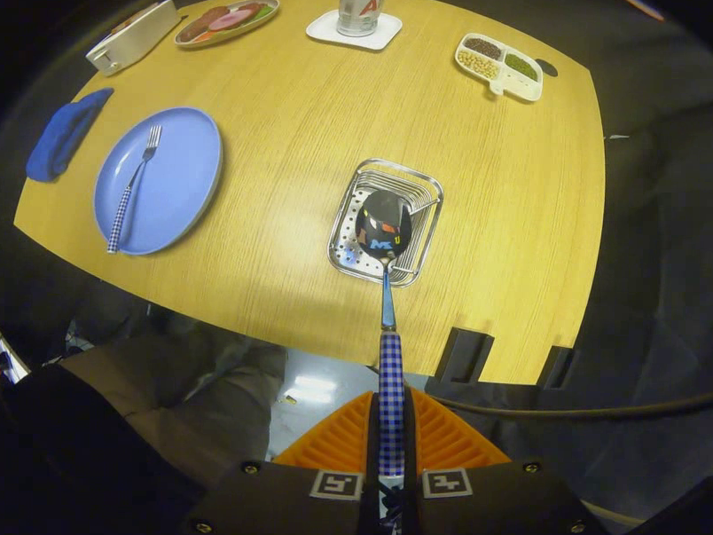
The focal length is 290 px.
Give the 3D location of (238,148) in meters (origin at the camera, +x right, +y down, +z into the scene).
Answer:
(-0.148, -0.166, 0.309)

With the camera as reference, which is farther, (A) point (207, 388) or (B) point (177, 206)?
(A) point (207, 388)

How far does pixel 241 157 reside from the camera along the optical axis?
310 millimetres

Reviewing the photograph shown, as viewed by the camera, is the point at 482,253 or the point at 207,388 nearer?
the point at 482,253

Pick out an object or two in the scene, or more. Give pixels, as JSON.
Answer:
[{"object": "fork", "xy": [132, 186]}, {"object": "holder", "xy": [423, 186]}, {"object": "spoon", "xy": [387, 306]}, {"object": "divided dish", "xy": [501, 65]}, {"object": "white box", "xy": [132, 35]}, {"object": "blue cloth", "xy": [64, 133]}]

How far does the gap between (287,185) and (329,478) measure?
0.315 metres

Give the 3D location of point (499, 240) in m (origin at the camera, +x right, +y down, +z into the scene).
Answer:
(0.173, -0.039, 0.324)

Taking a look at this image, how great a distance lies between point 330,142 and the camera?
313 mm

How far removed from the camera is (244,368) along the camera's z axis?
703 millimetres

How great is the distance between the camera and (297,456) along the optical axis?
8.0cm

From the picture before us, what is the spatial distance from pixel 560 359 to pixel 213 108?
24.81 inches

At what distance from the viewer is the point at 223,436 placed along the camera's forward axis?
12.44 inches

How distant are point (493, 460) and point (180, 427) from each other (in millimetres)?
390

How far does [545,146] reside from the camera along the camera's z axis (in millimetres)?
317

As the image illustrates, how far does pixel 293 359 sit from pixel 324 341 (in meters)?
0.777

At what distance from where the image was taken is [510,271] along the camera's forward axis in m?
0.326

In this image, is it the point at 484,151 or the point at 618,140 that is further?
the point at 618,140

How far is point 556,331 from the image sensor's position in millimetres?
333
